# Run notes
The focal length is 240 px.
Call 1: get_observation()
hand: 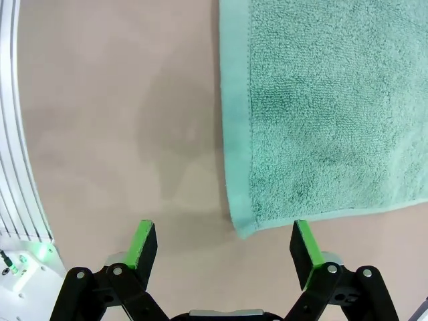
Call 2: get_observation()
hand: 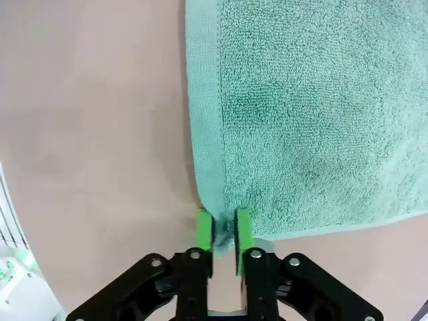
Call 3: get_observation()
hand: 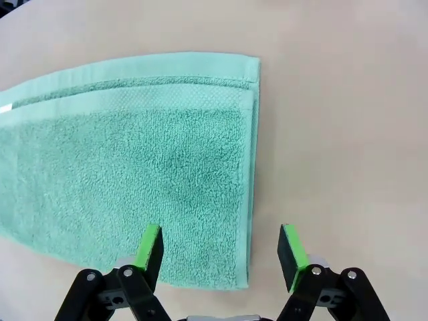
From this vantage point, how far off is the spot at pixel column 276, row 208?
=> The depth is 176 mm.
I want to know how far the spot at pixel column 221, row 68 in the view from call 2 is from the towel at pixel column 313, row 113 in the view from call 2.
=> The distance is about 60 mm.
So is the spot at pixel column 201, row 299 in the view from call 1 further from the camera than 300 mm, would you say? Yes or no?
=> No.
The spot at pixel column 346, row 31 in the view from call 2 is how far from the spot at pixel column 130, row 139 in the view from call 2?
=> Approximately 146 mm.
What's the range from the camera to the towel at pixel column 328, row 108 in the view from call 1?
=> The depth is 145 mm.
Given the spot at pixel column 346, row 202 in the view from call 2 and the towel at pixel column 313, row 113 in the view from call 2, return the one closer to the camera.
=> Closer: the towel at pixel column 313, row 113 in the view from call 2
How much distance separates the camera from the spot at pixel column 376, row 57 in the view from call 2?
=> 121 mm, roughly.
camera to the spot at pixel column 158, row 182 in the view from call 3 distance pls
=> Maybe 180 mm.
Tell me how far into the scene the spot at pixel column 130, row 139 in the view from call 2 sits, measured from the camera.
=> Estimated at 133 mm.
